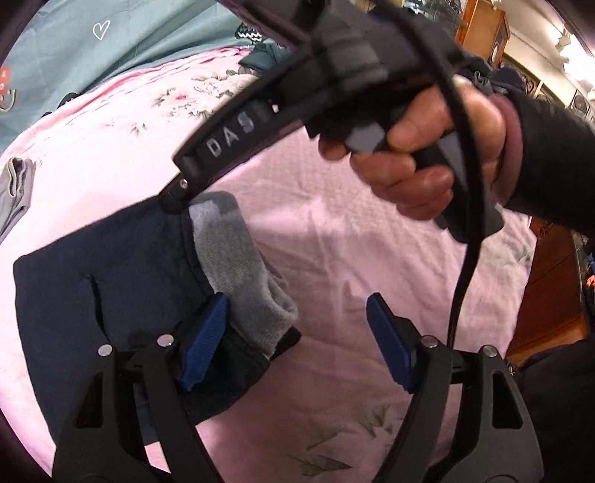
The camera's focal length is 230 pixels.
distance from the spot at pixel 226,308 to the spot at pixel 420,125 (inches) ... 4.8
the pink floral bedspread at 353,230 observed depth (inches) ... 7.9
deeper of the spot at pixel 325,45 and the spot at pixel 423,237 ... spot at pixel 423,237
the spot at pixel 226,308 depth value (inches) ... 4.1
the pink floral bedspread at 353,230 / the spot at pixel 325,45 distance (inches) ... 6.5
the spot at pixel 413,318 camera depth (inches) ... 6.1
the spot at pixel 319,222 camera depth (inches) ... 8.0
